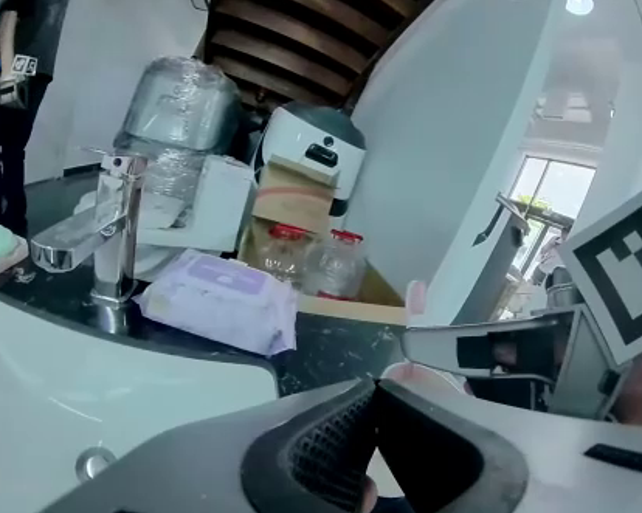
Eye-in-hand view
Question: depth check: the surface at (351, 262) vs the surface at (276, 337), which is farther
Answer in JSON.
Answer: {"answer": "surface at (351, 262)"}

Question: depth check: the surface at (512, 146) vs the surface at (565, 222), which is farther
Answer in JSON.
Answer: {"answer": "surface at (565, 222)"}

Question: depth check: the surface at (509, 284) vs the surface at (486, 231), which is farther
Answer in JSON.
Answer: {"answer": "surface at (509, 284)"}

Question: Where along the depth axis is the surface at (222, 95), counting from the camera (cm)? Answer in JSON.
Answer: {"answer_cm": 106.8}

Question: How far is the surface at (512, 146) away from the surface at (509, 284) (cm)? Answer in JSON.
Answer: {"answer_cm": 104.9}

